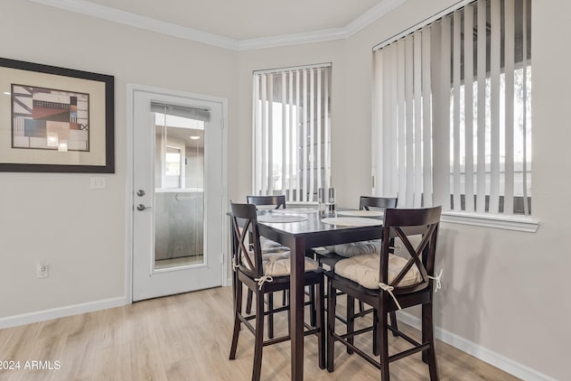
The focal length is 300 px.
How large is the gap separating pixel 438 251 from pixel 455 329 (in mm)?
520

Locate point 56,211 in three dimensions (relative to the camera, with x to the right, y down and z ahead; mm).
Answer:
(-1907, 177, 2484)

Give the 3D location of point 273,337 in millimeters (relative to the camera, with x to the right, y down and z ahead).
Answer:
(-89, 1066, 2173)

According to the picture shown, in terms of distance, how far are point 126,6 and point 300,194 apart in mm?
2378

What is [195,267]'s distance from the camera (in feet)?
10.1

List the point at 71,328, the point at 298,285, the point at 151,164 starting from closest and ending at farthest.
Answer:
the point at 298,285 < the point at 71,328 < the point at 151,164

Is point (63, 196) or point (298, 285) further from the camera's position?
point (63, 196)

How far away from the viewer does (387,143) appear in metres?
2.69

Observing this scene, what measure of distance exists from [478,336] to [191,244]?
251 cm

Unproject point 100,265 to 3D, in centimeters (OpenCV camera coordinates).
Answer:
(-165, 67, 267)

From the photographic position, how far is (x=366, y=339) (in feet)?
7.04

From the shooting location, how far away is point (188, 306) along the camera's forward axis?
270cm

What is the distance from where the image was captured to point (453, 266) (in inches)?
81.3

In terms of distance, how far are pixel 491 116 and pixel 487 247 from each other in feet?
2.68

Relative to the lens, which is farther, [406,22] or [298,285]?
[406,22]

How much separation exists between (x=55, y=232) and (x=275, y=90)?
2.47m

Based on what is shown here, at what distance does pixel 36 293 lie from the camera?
7.90 ft

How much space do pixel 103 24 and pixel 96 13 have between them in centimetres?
9

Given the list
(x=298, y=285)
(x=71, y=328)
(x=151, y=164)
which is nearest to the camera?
(x=298, y=285)

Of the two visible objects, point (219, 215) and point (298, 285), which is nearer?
point (298, 285)

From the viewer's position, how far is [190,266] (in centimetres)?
306

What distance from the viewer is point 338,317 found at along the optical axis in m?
1.90

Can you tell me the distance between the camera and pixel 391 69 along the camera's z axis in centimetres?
264
